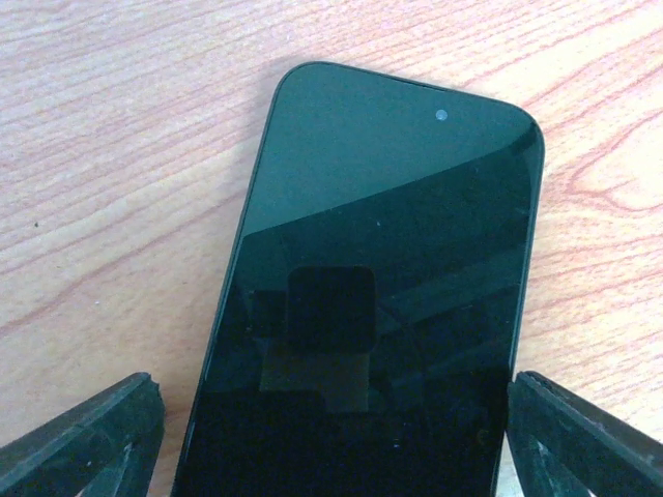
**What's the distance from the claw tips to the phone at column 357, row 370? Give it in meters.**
around 0.009 m

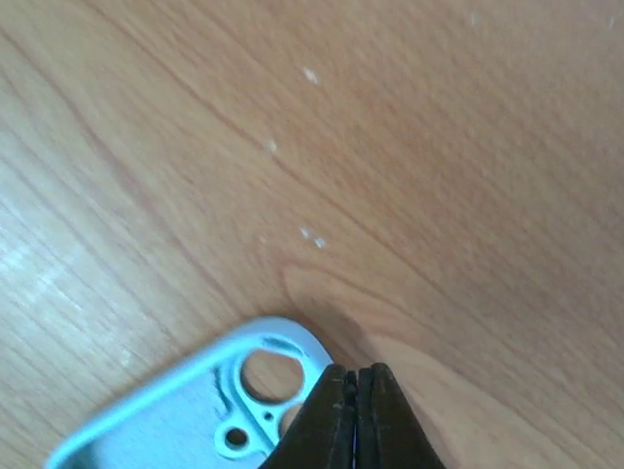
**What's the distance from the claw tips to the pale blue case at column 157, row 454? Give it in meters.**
around 0.063 m

